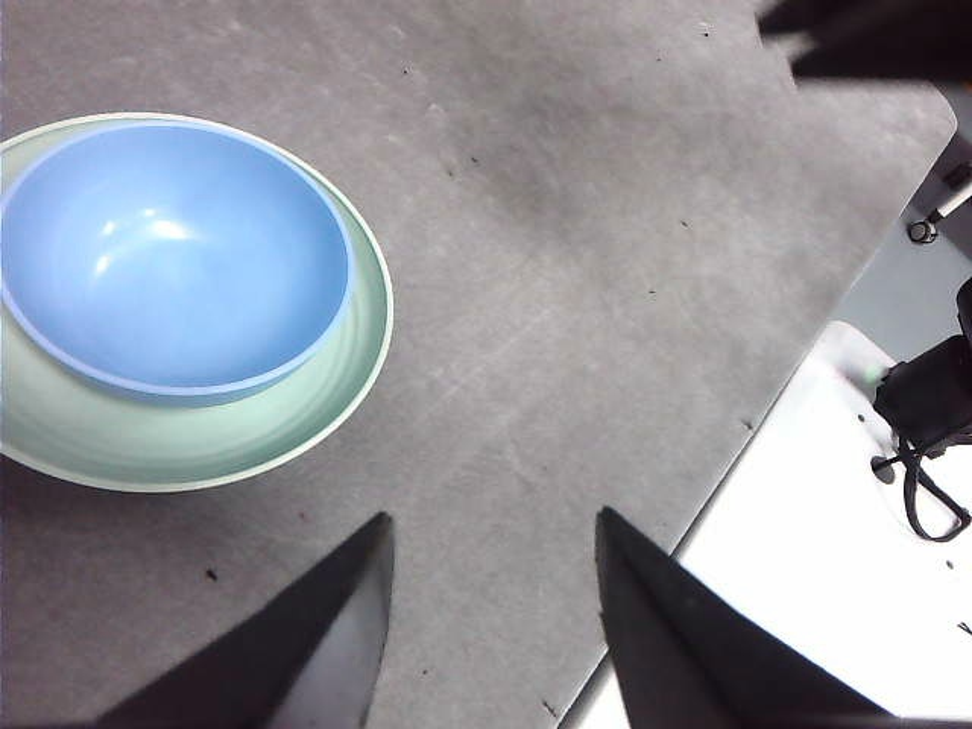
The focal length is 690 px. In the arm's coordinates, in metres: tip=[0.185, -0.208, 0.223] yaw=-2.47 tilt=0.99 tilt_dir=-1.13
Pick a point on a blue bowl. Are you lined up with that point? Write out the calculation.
Blue bowl: pixel (176, 261)
Going straight down, the gripper lands at: (343, 703)
Error right in the picture ≈ -0.103 m
Error up in the picture ≈ 0.176 m
Picture right, in the arm's axes = (cos(yaw), sin(yaw)) = (cos(-2.47), sin(-2.47)) = (-0.783, -0.622)
Picture up, in the arm's axes = (-sin(yaw), cos(yaw)) = (0.622, -0.783)
Move = error right × picture right + error up × picture up = -0.103 × (-0.783, -0.622) + 0.176 × (0.622, -0.783) = (0.190, -0.074) m
Target = tip + move = (0.185, -0.208) + (0.190, -0.074) = (0.375, -0.282) m
Length of the move = √(0.190² + (-0.074)²) = 0.204 m
Lined up (within 0.02 m)? 0.204 ≥ 0.02, so no
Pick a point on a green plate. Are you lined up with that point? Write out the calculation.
Green plate: pixel (66, 429)
Going straight down, the gripper lands at: (343, 703)
Error right in the picture ≈ -0.121 m
Error up in the picture ≈ 0.085 m
Picture right, in the arm's axes = (cos(yaw), sin(yaw)) = (cos(-2.47), sin(-2.47)) = (-0.783, -0.622)
Picture up, in the arm's axes = (-sin(yaw), cos(yaw)) = (0.622, -0.783)
Move = error right × picture right + error up × picture up = -0.121 × (-0.783, -0.622) + 0.085 × (0.622, -0.783) = (0.148, 0.009) m
Target = tip + move = (0.185, -0.208) + (0.148, 0.009) = (0.333, -0.199) m
Length of the move = √(0.148² + 0.009²) = 0.148 m
Lined up (within 0.02 m)? 0.148 ≥ 0.02, so no
